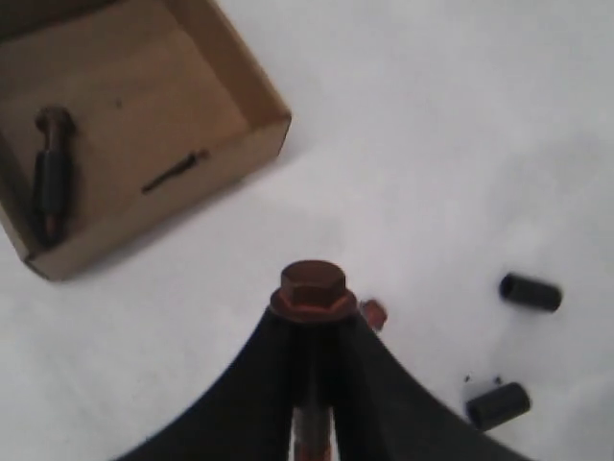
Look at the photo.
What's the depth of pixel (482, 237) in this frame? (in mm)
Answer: 333
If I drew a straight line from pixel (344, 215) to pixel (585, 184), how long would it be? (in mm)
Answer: 198
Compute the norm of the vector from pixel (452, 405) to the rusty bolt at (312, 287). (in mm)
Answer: 229
